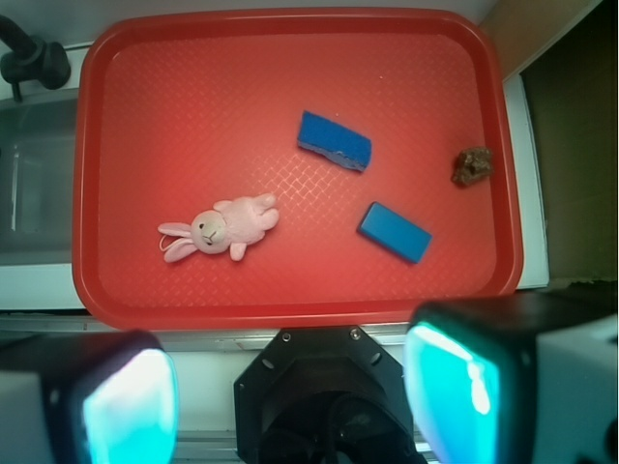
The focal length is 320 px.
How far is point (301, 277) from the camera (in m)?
0.30
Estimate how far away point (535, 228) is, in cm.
31.0
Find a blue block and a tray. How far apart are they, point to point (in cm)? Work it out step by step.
Blue block: at (396, 233), depth ≈ 29.1 cm
Tray: at (175, 97), depth ≈ 31.5 cm
Offset in the image plane ≈ 25.3 cm
Depth offset = 31.5 - 29.1 = 2.4 cm
Total distance = √(offset in the image plane² + depth offset²) = √(25.3² + 2.4²) = 25.4 cm
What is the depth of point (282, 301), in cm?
29.6
